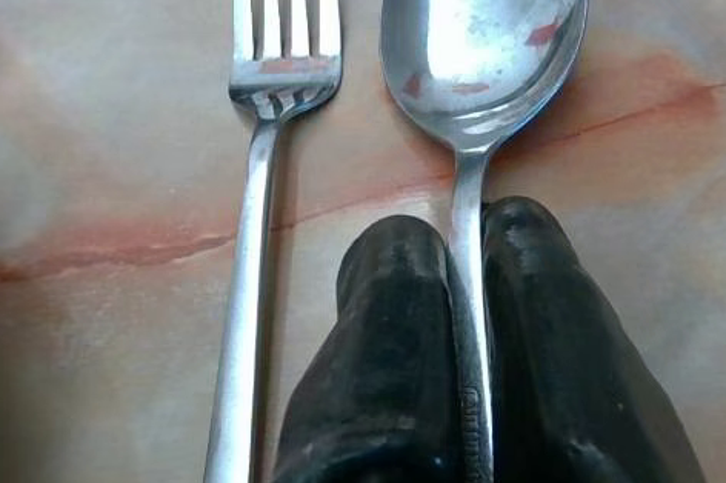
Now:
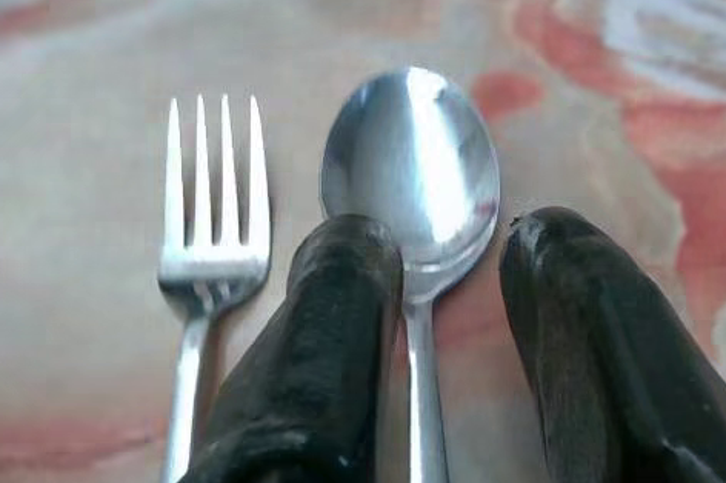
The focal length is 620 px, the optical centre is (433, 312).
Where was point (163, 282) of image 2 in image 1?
[233, 90]
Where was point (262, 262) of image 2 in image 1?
[333, 72]
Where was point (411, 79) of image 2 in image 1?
out of view
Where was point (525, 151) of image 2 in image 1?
out of view
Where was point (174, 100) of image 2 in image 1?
out of view
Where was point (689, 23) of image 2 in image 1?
out of view
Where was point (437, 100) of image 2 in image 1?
out of view
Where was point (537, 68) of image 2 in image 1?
out of view
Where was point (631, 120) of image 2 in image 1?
out of view
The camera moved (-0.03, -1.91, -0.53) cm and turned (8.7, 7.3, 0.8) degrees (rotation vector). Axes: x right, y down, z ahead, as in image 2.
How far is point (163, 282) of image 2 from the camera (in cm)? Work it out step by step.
Match in image 1: (233, 90)
Lens distortion: small
With the camera's turn undone = (233, 90) rotated by (-8.7, -7.3, -0.8) degrees = (150, 187)
Shift in y = 187 - 282 = -95 px
Pixels from centre = 187 - 312 = -125 px
Depth = (focal length * move down - pixels from centre * move ahead) / shift = (620 * (-1.91) - (-125) * (-0.53)) / (-95) = (-1184.2 - 66.25) / (-95) = -1250.45 / (-95) = 13.2 cm
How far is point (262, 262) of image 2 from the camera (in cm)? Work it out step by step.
Match in image 1: (333, 72)
Lens distortion: small
With the camera's turn undone = (333, 72) rotated by (-8.7, -7.3, -0.8) degrees = (254, 172)
Shift in y = 172 - 262 = -90 px
Pixels from centre = 172 - 312 = -140 px
Depth = (focal length * move down - pixels from centre * move ahead) / shift = (620 * (-1.91) - (-140) * (-0.53)) / (-90) = (-1184.2 - 74.2) / (-90) = -1258.4 / (-90) = 14.0 cm
